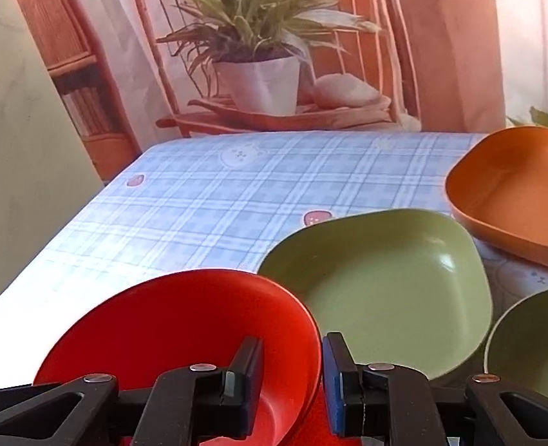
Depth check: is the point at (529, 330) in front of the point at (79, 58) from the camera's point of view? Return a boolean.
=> True
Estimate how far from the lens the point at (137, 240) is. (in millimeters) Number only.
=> 465
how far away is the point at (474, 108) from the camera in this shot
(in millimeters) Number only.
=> 536
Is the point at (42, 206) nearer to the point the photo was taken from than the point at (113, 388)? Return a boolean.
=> False
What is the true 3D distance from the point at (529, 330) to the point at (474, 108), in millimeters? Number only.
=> 376
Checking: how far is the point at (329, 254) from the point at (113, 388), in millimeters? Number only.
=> 265
